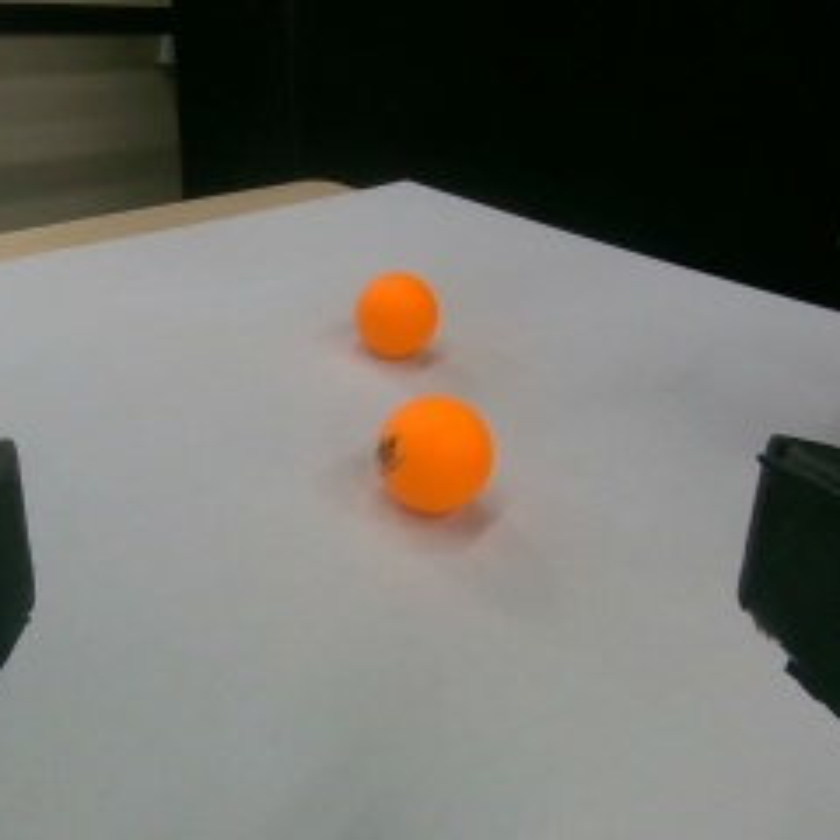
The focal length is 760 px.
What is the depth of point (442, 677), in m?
0.208
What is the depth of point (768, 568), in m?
0.081
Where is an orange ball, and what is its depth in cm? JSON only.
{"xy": [435, 453], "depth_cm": 24.7}
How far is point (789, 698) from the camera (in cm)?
21.2
